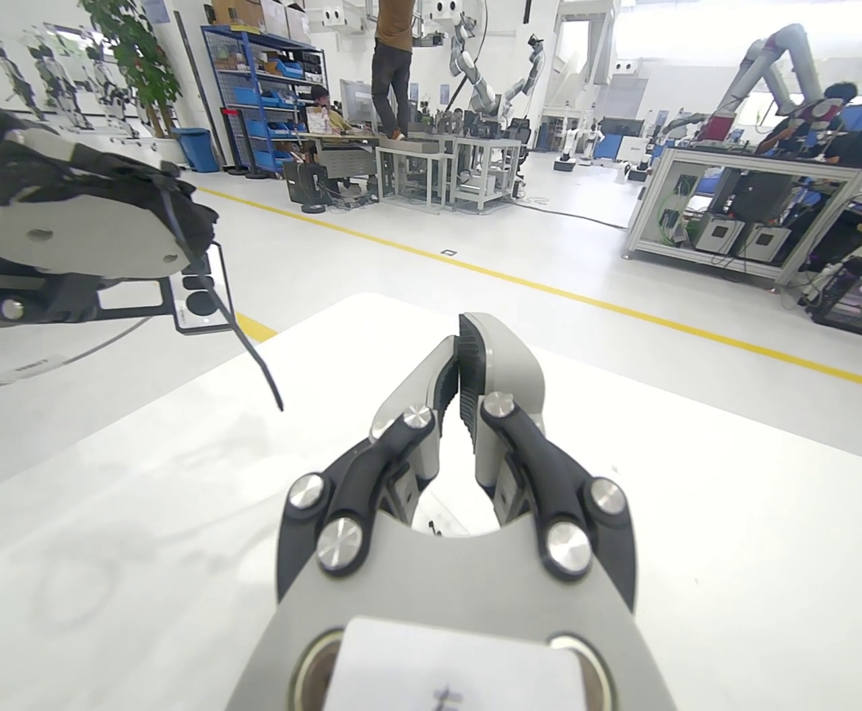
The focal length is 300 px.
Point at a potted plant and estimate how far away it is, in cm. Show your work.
Position in the image: (139, 55)
Edges: (120, 70), (160, 47)
Apparent size = sqrt((160 - 120)**2 + (70 - 47)**2) = 46 px
Real size ~ 56.1 cm
Distance = focal length * real size / apparent size = 300 * 56.1 / 46 = 365.9 cm
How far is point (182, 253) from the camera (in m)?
0.143
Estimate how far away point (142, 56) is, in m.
3.500
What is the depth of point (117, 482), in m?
0.291
